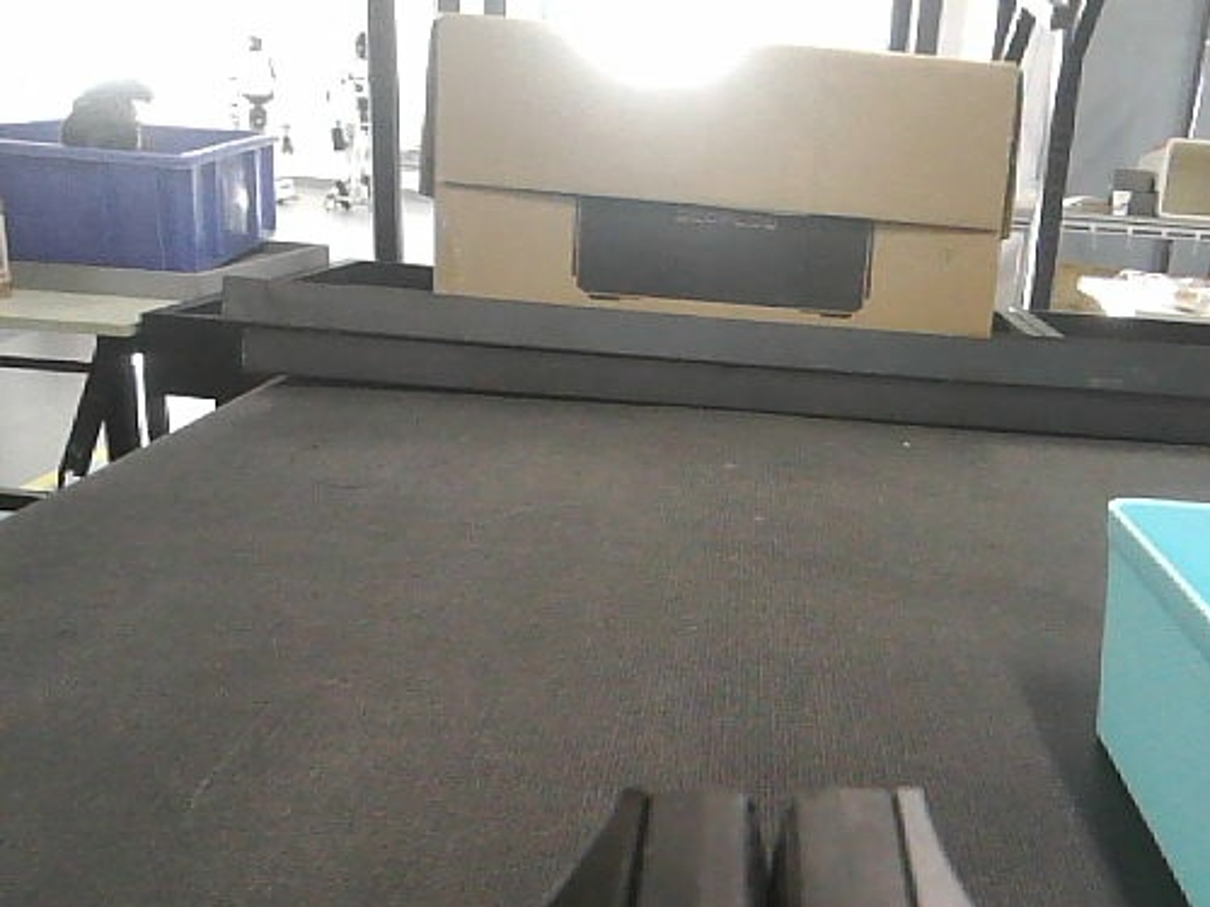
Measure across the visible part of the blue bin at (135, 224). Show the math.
True size ≈ 12.4 cm
Edges: (133, 266), (139, 150)
Apparent size = √((139 - 133)² + (266 - 150)²) = 116 px
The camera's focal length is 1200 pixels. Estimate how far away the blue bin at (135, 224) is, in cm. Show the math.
Depth = focal length · true size / apparent size = 1200 · 12.4 / 116 = 128.3 cm
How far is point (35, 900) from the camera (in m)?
0.341
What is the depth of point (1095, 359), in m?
0.955
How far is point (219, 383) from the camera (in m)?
1.216
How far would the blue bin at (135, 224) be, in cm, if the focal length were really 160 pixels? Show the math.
Depth = focal length · true size / apparent size = 160 · 12.4 / 116 = 17.1 cm
